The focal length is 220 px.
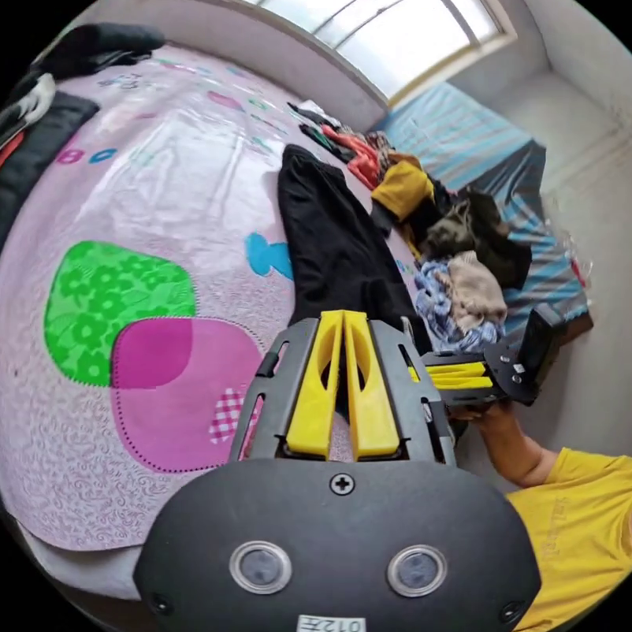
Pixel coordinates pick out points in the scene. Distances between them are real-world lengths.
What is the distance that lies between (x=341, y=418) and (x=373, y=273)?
0.260m

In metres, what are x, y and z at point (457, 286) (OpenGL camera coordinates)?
(0.399, 0.086, -0.543)

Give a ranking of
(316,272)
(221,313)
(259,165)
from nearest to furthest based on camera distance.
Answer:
(221,313) → (316,272) → (259,165)

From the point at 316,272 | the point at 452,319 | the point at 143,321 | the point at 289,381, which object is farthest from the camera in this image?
the point at 452,319

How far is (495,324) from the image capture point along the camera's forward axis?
55.4 cm

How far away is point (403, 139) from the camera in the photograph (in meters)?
1.177

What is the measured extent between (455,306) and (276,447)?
0.590 m

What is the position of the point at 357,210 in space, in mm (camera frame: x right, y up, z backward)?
(83, 221, -429)

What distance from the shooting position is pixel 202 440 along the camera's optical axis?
12.9cm

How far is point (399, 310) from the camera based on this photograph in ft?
0.985

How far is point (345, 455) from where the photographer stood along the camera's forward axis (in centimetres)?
18.9

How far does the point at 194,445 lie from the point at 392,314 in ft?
0.868

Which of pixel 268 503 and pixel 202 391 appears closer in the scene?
pixel 268 503

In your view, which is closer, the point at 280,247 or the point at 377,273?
the point at 280,247

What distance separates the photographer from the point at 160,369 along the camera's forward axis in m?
0.134

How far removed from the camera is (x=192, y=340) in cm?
15.9

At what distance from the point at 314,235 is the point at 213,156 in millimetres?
211

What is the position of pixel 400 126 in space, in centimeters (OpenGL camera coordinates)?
(58.8, 141.2, -120.2)

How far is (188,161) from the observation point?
0.779 ft

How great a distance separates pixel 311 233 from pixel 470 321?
47.9 cm

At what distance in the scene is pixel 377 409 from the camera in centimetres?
7.0

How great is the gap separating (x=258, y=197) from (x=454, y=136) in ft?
4.674

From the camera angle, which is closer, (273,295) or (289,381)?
(289,381)
